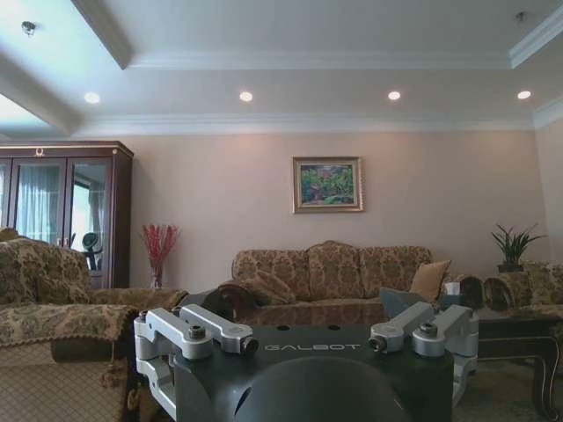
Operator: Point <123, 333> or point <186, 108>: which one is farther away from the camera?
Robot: point <186, 108>
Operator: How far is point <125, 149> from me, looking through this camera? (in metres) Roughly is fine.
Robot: 3.5
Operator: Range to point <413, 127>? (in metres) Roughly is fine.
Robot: 4.0
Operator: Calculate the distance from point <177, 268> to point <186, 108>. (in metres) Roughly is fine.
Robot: 1.7
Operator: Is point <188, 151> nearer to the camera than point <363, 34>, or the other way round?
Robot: point <363, 34>
